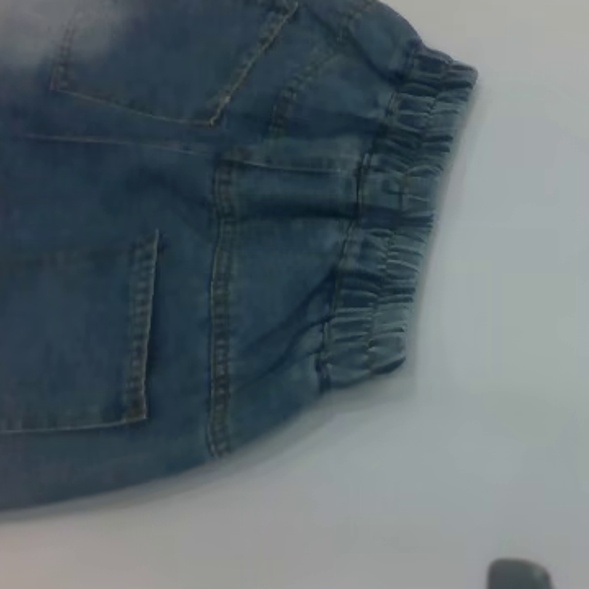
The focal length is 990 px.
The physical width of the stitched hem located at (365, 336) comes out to 4 cm.
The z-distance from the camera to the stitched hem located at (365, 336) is 48 cm.
